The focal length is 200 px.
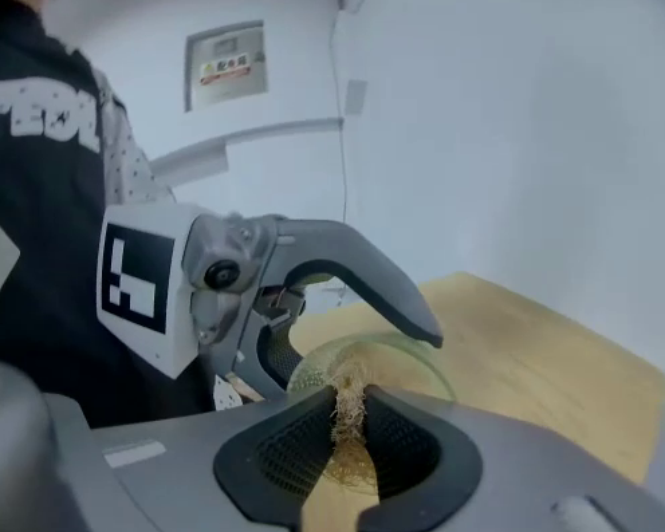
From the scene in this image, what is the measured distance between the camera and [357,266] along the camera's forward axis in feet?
0.34

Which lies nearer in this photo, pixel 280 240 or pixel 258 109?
pixel 280 240

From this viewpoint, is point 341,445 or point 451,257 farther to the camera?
point 451,257

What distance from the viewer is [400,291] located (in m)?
0.10

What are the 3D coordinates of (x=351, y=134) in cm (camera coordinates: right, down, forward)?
(10.1, -77.6, 109.6)

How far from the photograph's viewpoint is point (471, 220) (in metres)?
0.51

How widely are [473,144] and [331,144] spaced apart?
33.57 inches

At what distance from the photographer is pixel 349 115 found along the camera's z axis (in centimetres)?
105.1

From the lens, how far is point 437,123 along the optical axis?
53.8 centimetres

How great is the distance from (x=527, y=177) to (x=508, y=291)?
0.935ft

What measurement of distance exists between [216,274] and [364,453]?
123 millimetres

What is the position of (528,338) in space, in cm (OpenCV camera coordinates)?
(36.3, 12.7, 26.2)

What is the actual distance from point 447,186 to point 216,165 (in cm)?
118.1

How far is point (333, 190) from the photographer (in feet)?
3.86

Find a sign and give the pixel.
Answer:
[229,64]

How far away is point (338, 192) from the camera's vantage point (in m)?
1.18

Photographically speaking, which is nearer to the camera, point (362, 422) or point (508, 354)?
point (362, 422)

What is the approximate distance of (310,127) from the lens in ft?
3.48
